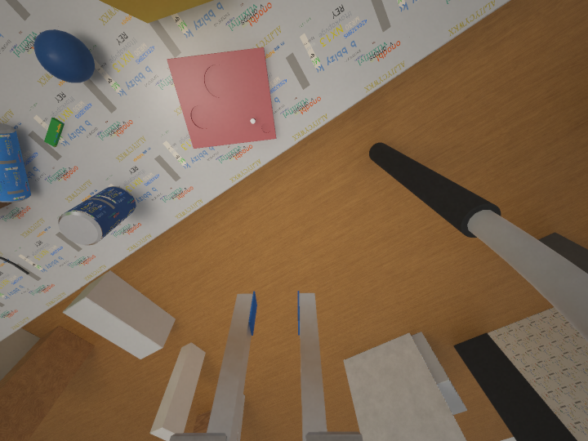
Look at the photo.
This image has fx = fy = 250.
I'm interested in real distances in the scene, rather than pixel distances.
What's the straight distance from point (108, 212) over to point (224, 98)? 0.289 m
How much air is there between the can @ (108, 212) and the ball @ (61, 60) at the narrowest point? 0.183 m
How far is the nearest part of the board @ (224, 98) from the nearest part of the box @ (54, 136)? 0.215 m
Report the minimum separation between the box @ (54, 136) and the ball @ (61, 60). 0.088 m
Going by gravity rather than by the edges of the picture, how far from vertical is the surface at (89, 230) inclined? 90°
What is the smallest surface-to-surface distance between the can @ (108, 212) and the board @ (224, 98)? 0.172 m
